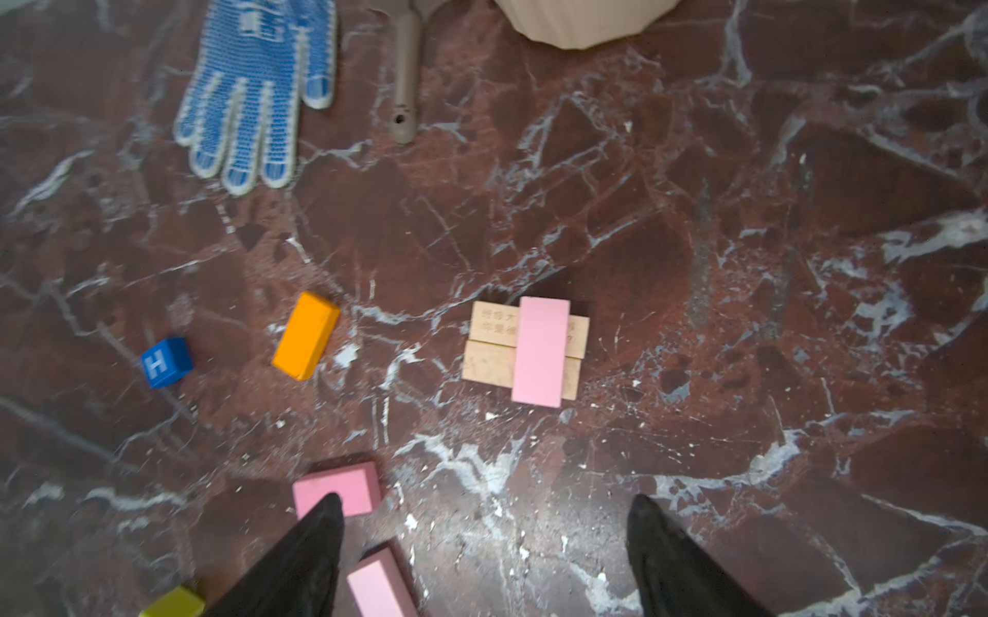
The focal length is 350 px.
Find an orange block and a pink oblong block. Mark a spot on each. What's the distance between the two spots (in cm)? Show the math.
Orange block: pixel (314, 318), depth ≈ 26.0 cm
Pink oblong block: pixel (382, 596), depth ≈ 24.0 cm
Offset in the image plane ≈ 18.8 cm
Depth offset = 26.0 - 24.0 = 2.0 cm
Straight-line distance = sqrt(offset in the image plane^2 + depth offset^2) = sqrt(18.8^2 + 2.0^2) = 18.9 cm
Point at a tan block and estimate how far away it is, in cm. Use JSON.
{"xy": [495, 318], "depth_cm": 23.1}
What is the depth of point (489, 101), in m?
0.252
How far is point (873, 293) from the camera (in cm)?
19.9
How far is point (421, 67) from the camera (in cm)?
26.4
